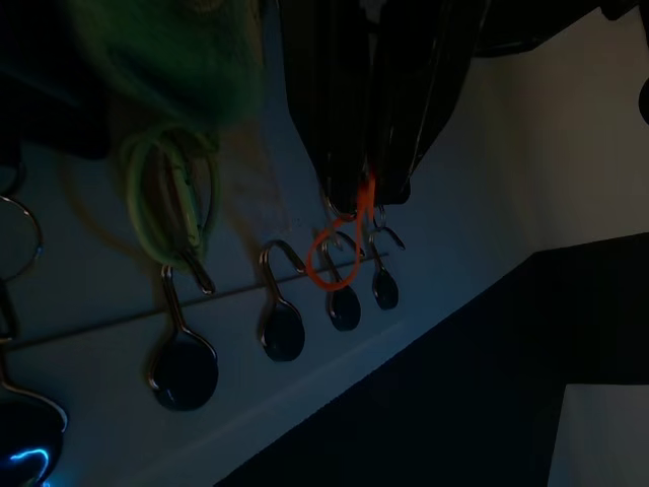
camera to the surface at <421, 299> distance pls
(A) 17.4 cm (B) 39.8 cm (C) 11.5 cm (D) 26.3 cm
D
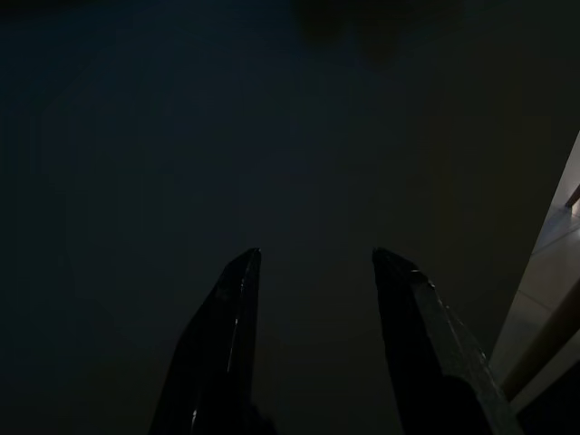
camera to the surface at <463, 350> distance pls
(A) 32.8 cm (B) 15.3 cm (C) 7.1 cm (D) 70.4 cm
C
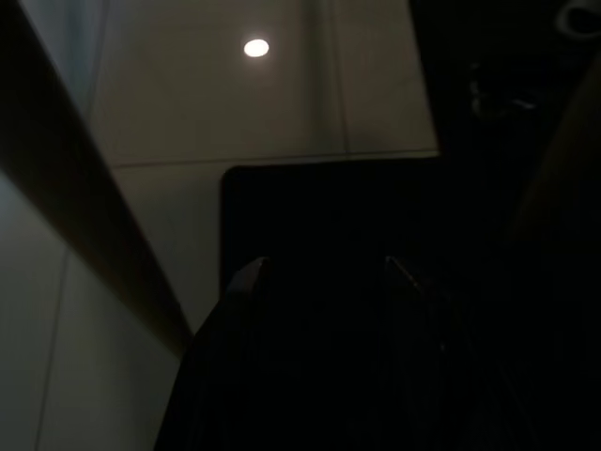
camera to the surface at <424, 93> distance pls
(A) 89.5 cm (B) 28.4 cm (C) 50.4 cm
A
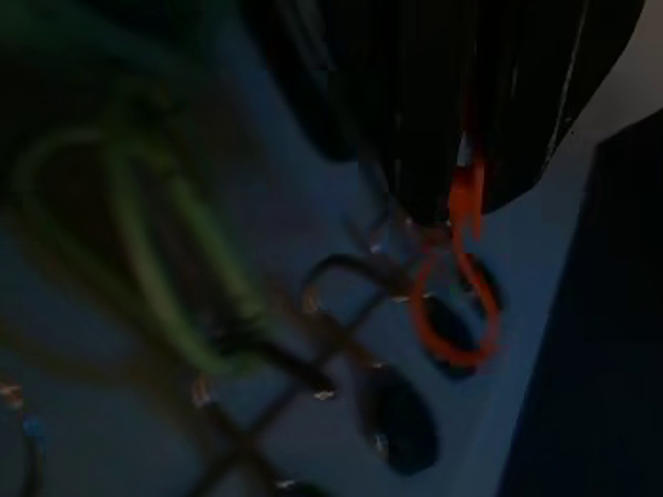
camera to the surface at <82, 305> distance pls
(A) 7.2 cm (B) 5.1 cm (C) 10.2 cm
C
